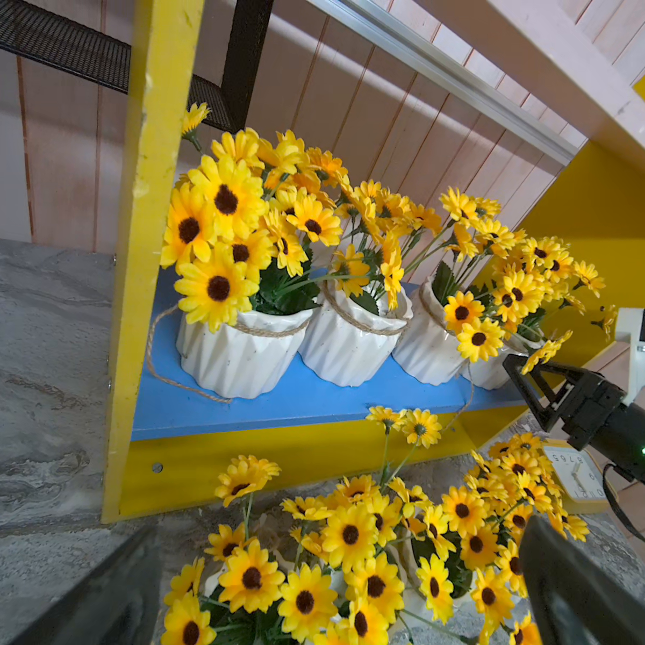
### aim check on the sunflower pot at (352, 337), tolerance 2 cm
Nope

### gap between jaw tips and the blue board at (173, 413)? Reply in plain English.
19.1 cm away.

### How much reach is still needed along the approach axis to get level with the sunflower pot at (352, 337)? Reply in plain English.
20.1 cm more.

